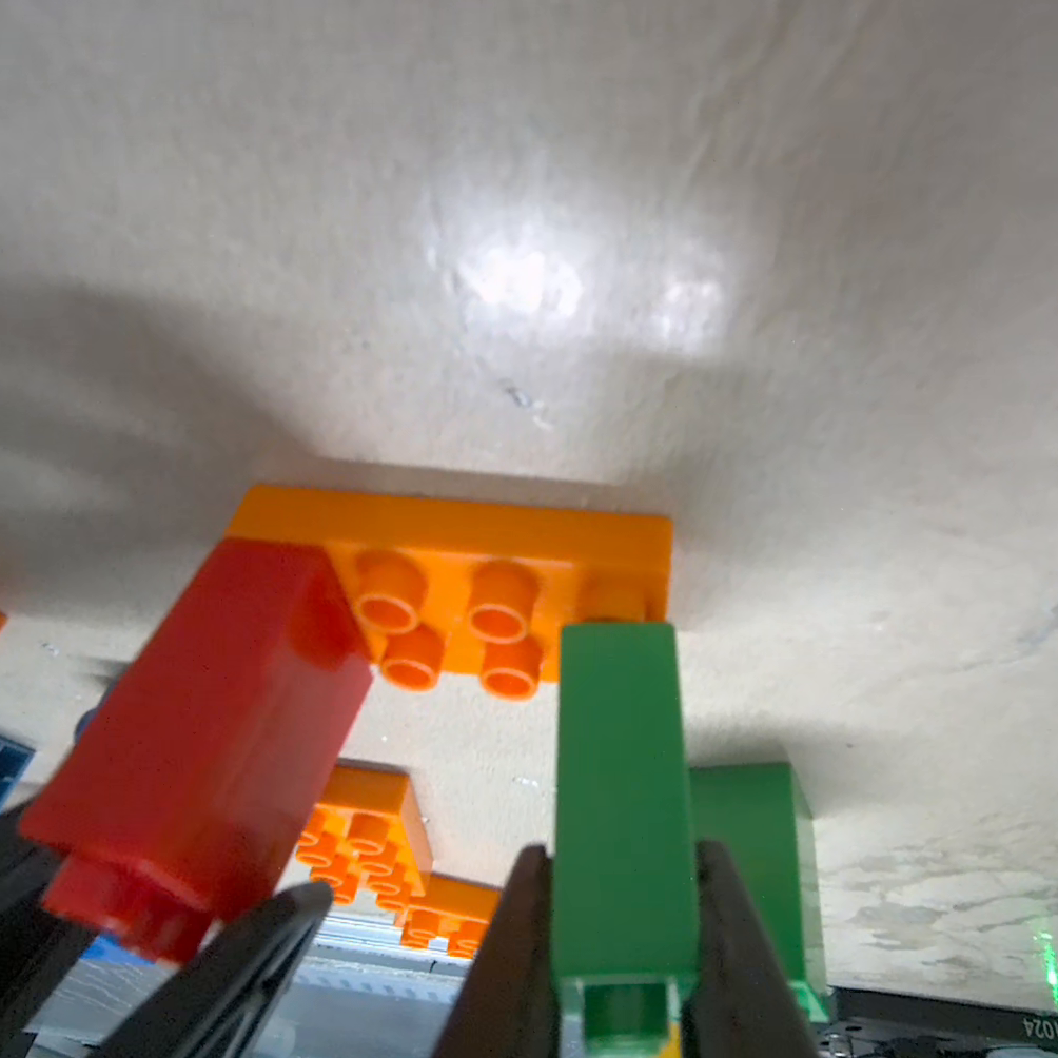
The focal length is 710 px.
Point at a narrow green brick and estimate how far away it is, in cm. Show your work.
Location: (627, 905)
Edge pixels: (555, 840), (692, 840)
Size in the image = 692 - 555 = 137 px
Physical size ≈ 1.5 cm
Depth = focal length · physical size / size in the image = 710 · 1.5 / 137 = 7.8 cm
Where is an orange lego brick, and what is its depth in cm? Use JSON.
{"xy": [466, 581], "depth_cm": 10.3}
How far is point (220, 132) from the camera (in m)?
0.07
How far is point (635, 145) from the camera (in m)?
0.07
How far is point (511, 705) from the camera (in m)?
0.15
